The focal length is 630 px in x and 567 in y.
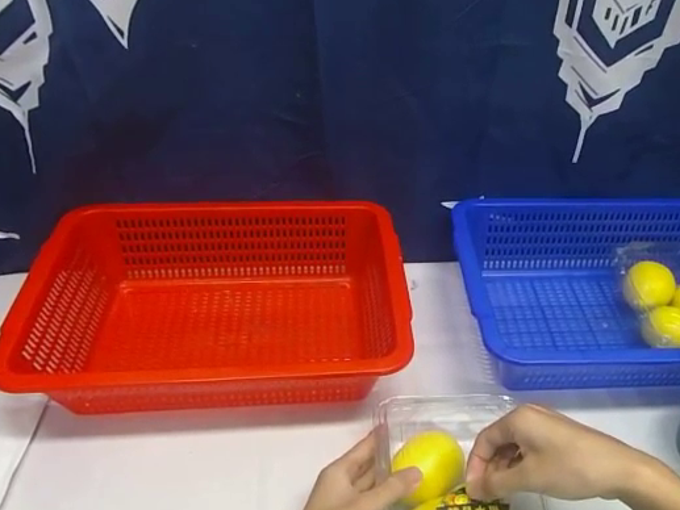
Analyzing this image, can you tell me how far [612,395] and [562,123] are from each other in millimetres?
321

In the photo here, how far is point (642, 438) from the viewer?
0.569 meters

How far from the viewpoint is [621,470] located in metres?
0.383

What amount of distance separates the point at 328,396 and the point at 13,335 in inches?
10.83

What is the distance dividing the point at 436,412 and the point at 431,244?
0.281 meters

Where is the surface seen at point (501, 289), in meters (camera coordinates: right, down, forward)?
(0.194, 0.047, 0.732)

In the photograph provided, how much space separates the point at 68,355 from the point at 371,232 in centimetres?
32.8

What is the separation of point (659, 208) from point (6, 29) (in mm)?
693

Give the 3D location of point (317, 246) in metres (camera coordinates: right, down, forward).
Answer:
(-0.024, -0.011, 0.746)

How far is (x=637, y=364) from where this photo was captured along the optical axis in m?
0.601

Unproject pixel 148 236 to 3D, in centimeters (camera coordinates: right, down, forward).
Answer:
(-21.1, -2.3, 72.6)

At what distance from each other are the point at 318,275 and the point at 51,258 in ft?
0.932

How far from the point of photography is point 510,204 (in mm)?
712

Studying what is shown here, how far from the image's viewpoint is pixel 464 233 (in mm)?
666

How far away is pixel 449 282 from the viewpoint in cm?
75.8

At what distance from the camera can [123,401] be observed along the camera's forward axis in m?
0.570

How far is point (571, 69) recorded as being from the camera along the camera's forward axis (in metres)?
0.602

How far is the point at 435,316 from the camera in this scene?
2.374 feet
